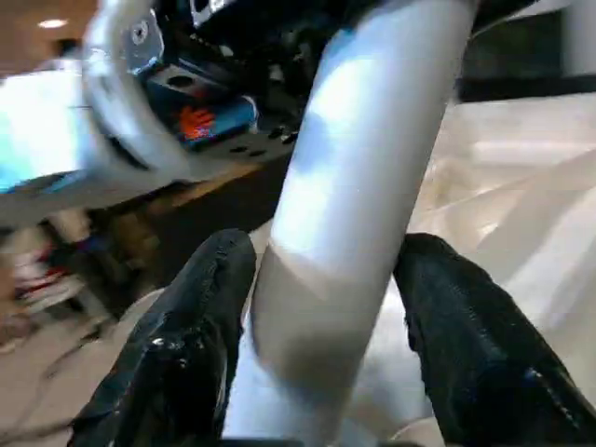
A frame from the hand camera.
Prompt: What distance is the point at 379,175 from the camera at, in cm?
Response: About 9 cm.

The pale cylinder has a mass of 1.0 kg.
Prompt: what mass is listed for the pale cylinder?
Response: It's listed as 1.0 kg.

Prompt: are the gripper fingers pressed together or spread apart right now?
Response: They're spread apart.

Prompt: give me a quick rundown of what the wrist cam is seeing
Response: A thick pale cylinder runs diagonally through the view, between two black gripper fingers. Behind it are white and black mechanical parts on the left and pale, box-like surfaces on the right. The background is blurry, with some clutter at the lower left.

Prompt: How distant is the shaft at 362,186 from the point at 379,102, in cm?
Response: Roughly 2 cm in a straight line.

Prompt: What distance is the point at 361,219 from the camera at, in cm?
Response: Close to 9 cm.

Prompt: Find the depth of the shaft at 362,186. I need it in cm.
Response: I'd say 9 cm.

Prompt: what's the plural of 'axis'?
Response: Axes

